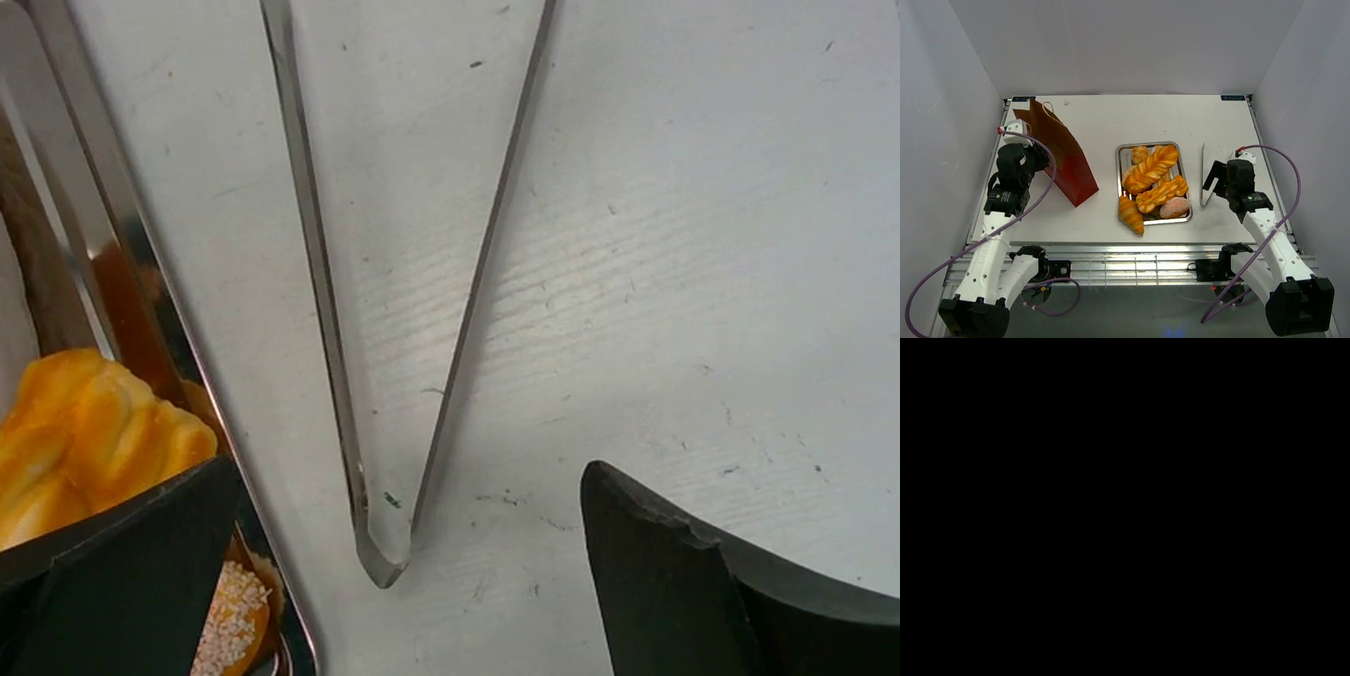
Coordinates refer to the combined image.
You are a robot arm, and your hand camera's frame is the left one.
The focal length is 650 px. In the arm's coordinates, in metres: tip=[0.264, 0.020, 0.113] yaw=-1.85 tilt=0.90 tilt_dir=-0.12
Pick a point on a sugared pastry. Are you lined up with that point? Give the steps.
Sugared pastry: at (222, 631)
Where the gripper would land if lowered vertically: (465, 447)
Error right in the image ≈ -0.081 m
Error up in the image ≈ -0.064 m
Image right, in the arm's axes = (cos(yaw), sin(yaw)) = (cos(-1.85), sin(-1.85)) = (-0.276, -0.961)
Image up, in the arm's axes = (-sin(yaw), cos(yaw)) = (0.961, -0.276)
Move = error right × image right + error up × image up = -0.081 × (-0.276, -0.961) + (-0.064) × (0.961, -0.276) = (-0.039, 0.096) m
Goal = tip + move = (0.264, 0.020) + (-0.039, 0.096) = (0.225, 0.116) m
Length of the move = √((-0.039)² + 0.096²) = 0.104 m
Lined up (within 0.02 m)? 0.104 ≥ 0.02, so no
